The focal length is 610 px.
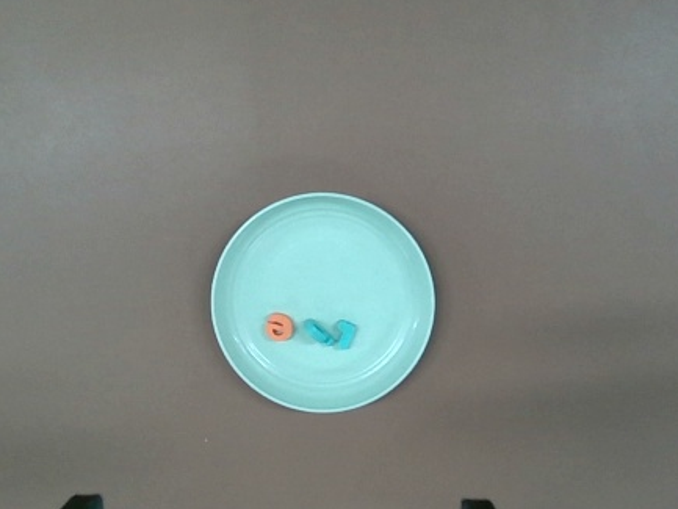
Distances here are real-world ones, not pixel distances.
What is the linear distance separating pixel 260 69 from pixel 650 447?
503 millimetres

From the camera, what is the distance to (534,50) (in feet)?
1.760

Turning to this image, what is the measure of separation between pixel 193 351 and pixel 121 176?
175 mm

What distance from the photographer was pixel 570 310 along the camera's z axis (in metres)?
0.557

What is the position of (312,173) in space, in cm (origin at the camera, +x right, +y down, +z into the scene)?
(-2.4, -7.2, 54.9)

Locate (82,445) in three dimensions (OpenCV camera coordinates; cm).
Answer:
(-25.3, 18.8, 57.8)

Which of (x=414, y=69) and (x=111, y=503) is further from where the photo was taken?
(x=111, y=503)

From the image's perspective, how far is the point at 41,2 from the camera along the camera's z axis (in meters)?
0.539

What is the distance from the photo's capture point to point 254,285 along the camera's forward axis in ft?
1.813

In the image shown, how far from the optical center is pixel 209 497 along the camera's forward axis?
0.582 m

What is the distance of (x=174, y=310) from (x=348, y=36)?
0.292 metres

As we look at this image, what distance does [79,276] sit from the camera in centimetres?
56.2

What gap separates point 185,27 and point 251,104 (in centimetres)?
8.7

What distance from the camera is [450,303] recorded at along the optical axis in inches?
21.97

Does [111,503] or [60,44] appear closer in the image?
[60,44]

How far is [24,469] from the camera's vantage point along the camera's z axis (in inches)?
22.90

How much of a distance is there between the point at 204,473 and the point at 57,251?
25.5cm

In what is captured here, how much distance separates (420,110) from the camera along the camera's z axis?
21.36 inches

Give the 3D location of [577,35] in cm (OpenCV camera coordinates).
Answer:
(20.5, -18.8, 53.5)

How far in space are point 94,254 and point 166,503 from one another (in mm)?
255
